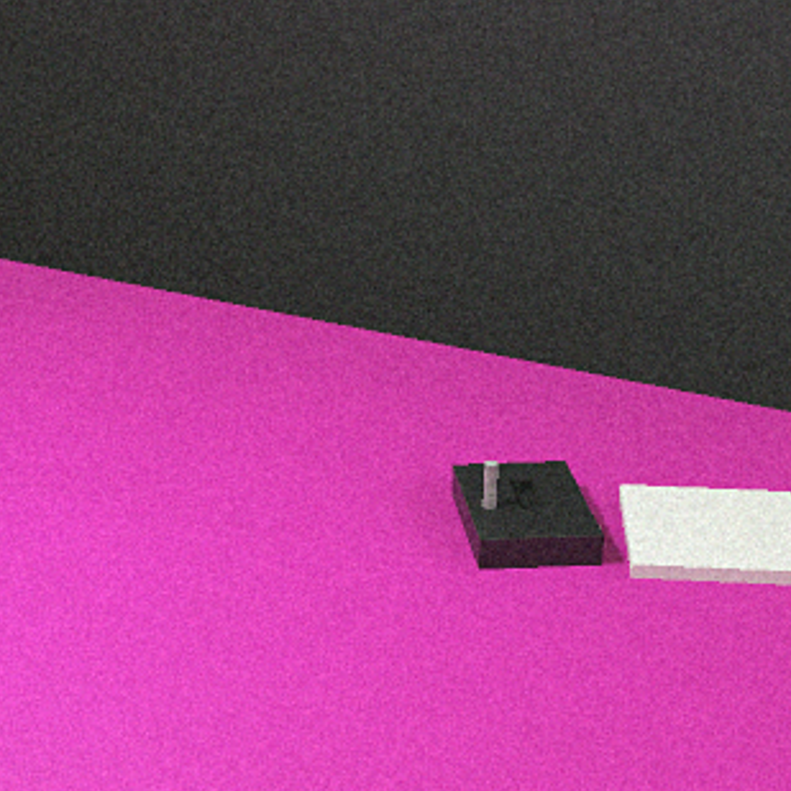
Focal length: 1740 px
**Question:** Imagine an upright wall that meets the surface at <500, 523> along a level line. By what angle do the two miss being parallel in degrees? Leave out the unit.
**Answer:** 90

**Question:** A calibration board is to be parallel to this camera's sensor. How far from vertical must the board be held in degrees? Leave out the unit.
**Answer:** 23

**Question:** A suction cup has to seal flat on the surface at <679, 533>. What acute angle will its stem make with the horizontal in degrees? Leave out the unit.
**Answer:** 90

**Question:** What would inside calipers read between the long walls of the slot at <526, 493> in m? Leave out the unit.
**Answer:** 0.01

